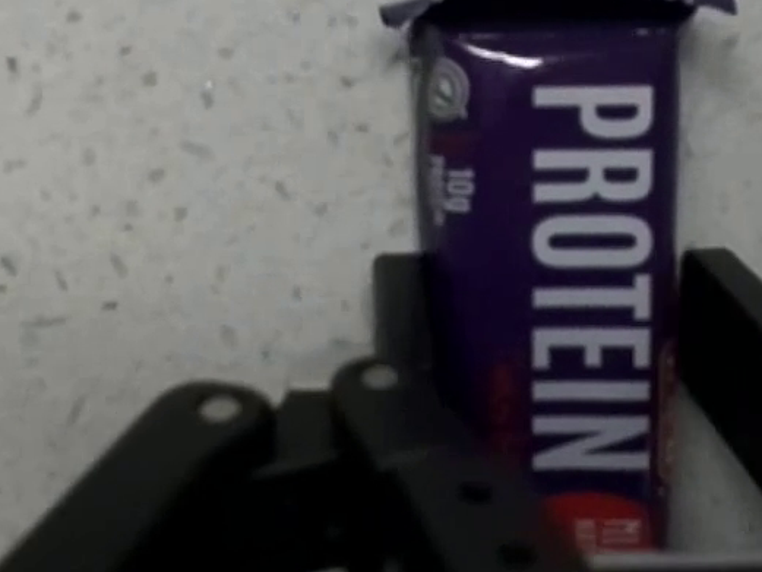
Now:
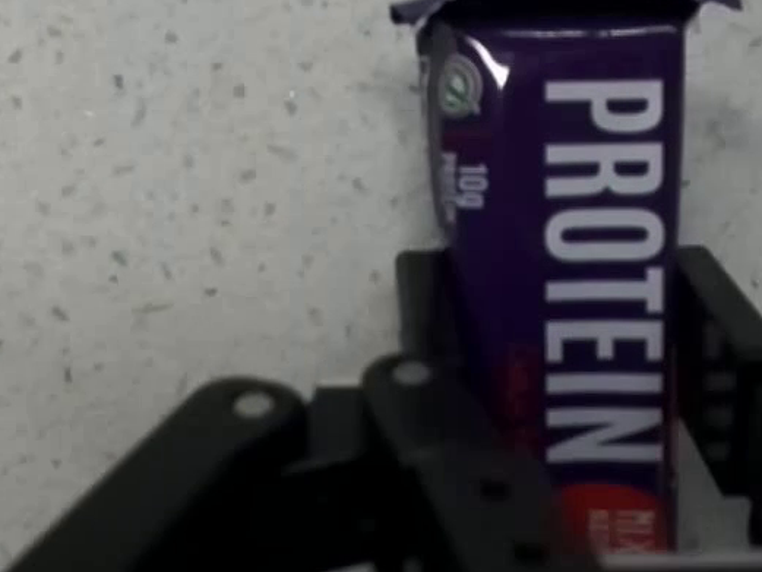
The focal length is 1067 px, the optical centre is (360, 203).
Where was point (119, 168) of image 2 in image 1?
[10, 163]
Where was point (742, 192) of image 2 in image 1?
[711, 209]
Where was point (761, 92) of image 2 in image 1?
[735, 98]
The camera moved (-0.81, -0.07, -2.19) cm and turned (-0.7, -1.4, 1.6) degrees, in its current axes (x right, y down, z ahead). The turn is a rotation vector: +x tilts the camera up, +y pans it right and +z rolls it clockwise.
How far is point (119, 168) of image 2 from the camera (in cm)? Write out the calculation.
Match in image 1: (10, 163)
Lens distortion: small
Without the rotation = (10, 163) rotated by (0.7, 1.4, -1.6) degrees = (37, 160)
Parallax in x = 37 - 119 = -82 px
Pixels from centre = 37 - 360 = -323 px
Depth = (focal length * move right - pixels from centre * move ahead) / parallax = (1067 * (-0.81) - (-323) * (-2.19)) / (-82) = (-864.27 - 707.37) / (-82) = -1571.64 / (-82) = 19.2 cm
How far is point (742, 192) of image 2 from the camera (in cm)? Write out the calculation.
Match in image 1: (711, 209)
Lens distortion: small
Without the rotation = (711, 209) rotated by (0.7, 1.4, -1.6) degrees = (740, 186)
Parallax in y = 186 - 192 = -6 px, too small to triangulate
Depth ≈ 18.9 cm
